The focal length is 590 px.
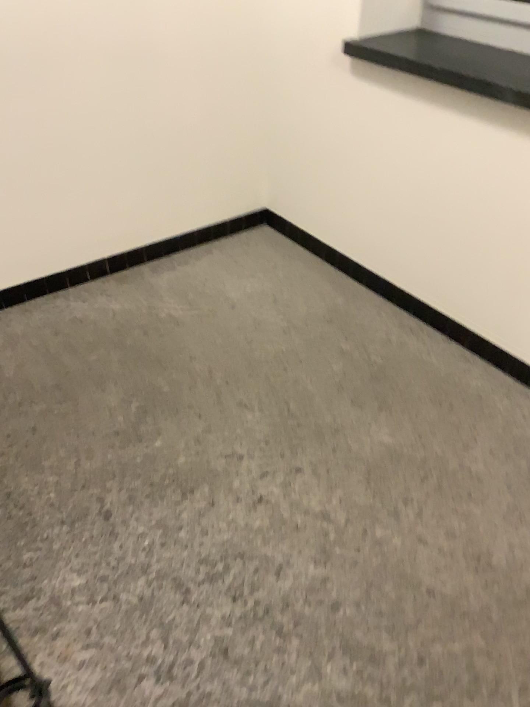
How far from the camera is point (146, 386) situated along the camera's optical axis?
2225 millimetres

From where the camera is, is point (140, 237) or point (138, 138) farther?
point (140, 237)

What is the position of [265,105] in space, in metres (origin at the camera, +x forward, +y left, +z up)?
(2.84, -0.01, 1.16)

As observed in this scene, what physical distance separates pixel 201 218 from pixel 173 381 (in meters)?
1.12

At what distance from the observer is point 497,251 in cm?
210

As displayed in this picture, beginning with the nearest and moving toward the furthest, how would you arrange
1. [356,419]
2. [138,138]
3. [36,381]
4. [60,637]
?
1. [60,637]
2. [356,419]
3. [36,381]
4. [138,138]

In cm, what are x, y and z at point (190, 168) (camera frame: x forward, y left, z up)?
(284, 35, 86)

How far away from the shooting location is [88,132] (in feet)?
8.01

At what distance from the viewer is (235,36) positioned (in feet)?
8.66

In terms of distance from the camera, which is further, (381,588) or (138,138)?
(138,138)

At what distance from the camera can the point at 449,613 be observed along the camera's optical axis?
1.55 m

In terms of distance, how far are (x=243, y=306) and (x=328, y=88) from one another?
997mm

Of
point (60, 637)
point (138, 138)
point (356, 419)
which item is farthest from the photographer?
point (138, 138)

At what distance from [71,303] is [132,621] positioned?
1537mm

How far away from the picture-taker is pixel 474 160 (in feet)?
6.71

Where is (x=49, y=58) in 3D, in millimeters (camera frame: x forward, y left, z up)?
(2209, 804, 1080)

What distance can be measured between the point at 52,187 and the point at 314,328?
1.25 metres

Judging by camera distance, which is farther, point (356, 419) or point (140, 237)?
point (140, 237)

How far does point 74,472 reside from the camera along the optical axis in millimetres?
1906

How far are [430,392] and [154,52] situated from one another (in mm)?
1773

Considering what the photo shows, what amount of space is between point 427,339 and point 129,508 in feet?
4.52

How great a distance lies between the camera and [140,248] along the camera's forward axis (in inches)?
114

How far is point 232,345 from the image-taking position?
2.43 metres
